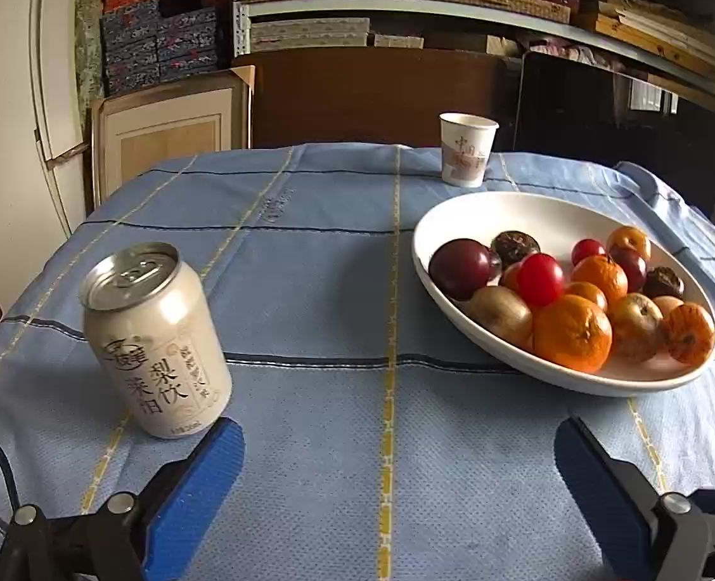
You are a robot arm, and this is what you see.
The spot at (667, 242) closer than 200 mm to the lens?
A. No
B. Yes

A. No

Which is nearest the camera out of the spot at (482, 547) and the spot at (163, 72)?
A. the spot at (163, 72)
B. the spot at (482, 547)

B. the spot at (482, 547)

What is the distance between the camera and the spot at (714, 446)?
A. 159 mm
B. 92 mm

A. 159 mm

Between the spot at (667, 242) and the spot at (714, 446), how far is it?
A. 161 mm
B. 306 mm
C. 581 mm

B. 306 mm

